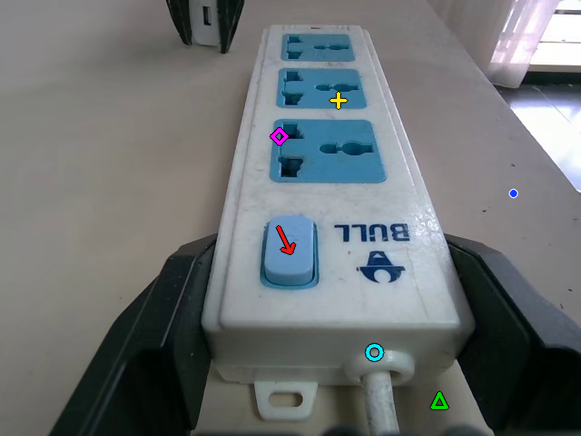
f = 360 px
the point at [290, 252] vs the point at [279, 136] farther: point at [279, 136]
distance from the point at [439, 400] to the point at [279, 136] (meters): 0.088
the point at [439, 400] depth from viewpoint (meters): 0.089
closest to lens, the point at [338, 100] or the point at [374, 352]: point at [374, 352]
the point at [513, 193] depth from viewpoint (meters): 0.144
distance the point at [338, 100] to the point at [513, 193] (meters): 0.081
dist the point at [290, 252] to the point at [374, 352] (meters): 0.028
